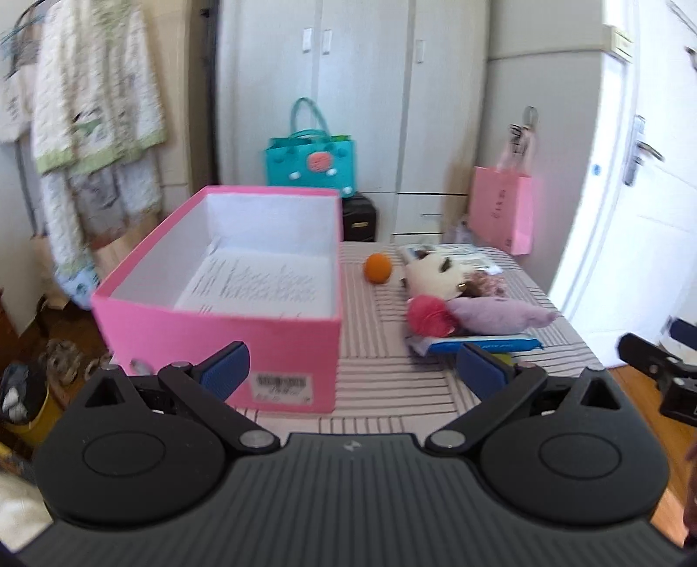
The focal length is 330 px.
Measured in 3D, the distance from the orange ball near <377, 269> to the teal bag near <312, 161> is twenty-six inches.
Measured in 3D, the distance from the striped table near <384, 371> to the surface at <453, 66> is forty-nine inches.
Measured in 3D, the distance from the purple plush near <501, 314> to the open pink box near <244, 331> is nine inches.
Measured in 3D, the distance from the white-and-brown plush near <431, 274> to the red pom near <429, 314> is three inches.
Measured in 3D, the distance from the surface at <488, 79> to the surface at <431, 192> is twenty-three inches.
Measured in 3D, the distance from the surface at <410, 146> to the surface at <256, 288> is forty inches.
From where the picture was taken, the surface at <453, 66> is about forty-two inches away.
